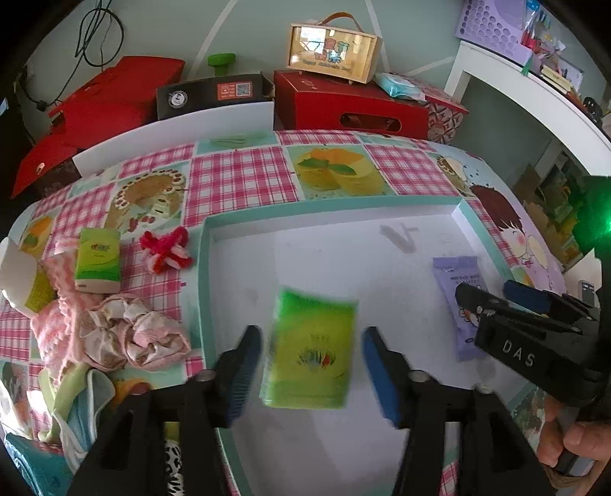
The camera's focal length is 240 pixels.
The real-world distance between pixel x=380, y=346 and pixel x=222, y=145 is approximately 31 cm.
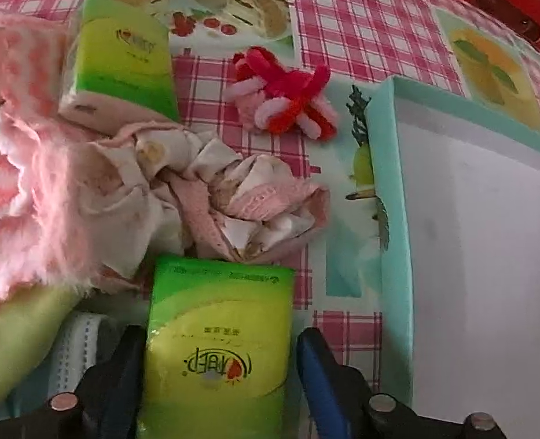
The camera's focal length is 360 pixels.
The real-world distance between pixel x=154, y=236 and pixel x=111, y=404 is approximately 5 cm.
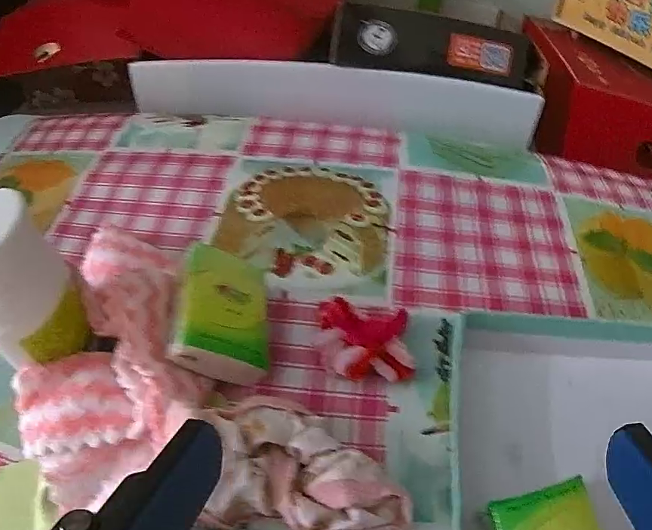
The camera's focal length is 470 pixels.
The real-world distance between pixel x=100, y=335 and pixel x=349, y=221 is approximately 17 cm.
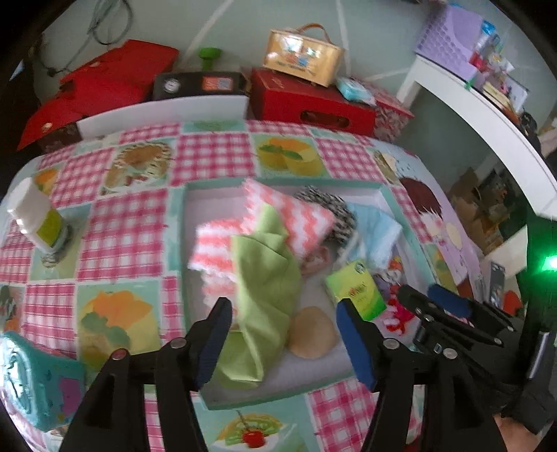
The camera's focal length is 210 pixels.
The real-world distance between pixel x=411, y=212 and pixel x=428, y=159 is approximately 101 cm.
